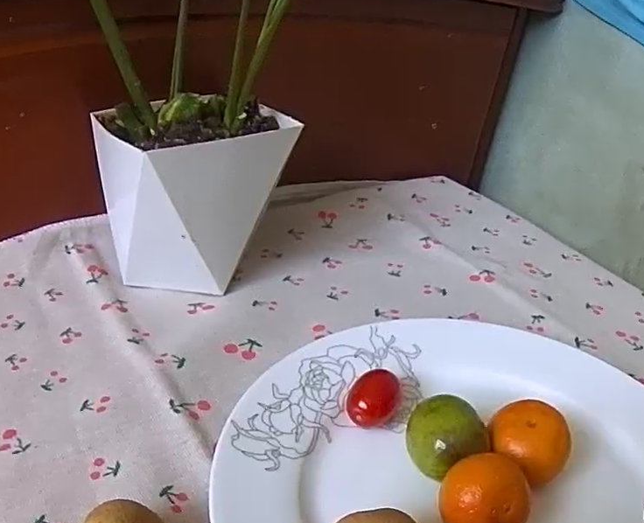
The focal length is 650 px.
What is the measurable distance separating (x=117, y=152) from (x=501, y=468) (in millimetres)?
222

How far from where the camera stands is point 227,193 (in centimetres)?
31.1

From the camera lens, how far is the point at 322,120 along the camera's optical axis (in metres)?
0.43

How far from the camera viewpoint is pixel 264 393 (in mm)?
248

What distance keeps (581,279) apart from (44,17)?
1.139 feet

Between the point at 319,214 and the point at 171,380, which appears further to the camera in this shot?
the point at 319,214

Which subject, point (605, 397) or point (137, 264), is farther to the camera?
point (137, 264)

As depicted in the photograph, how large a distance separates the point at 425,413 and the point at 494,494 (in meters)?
0.04

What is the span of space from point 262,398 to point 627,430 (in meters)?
0.15

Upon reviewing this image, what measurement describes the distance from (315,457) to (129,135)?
18.4 centimetres

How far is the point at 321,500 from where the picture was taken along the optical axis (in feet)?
0.70

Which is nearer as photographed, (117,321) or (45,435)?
(45,435)

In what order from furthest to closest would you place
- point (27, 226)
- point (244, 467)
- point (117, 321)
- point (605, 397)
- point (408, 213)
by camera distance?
1. point (408, 213)
2. point (27, 226)
3. point (117, 321)
4. point (605, 397)
5. point (244, 467)

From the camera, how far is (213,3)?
347mm

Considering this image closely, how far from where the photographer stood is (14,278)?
337 millimetres

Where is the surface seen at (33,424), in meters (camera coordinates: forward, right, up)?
(0.242, -0.120, -0.058)

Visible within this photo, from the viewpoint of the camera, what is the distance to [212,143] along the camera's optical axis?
11.52 inches

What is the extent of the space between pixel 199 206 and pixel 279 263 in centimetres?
8.2

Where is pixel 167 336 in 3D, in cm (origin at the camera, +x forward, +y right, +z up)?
(30.0, -7.3, -3.2)

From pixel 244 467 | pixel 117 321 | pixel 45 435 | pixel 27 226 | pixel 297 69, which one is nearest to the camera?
pixel 244 467

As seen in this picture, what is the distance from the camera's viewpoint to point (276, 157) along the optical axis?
0.32 meters

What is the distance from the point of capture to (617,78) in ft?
1.39

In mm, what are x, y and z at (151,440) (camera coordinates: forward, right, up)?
(238, -67, -64)
